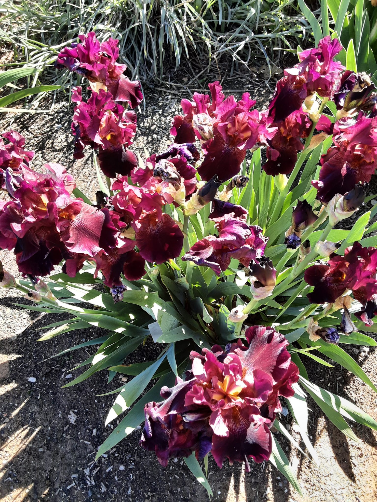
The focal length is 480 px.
The nearer to the camera, of the dried papery bud sheath located at (262, 278) and the flower stem located at (185, 233), is the dried papery bud sheath.
The depth of the dark maroon iris petal located at (243, 437) is 41.3cm.
Looking through the camera, the spot at (33, 255) is about 45.3cm away.
From the viewpoint of this photo, the burgundy iris flower located at (224, 402) is 41.6cm away.
By my estimate, the spot at (246, 401) is 41.6cm from the camera.
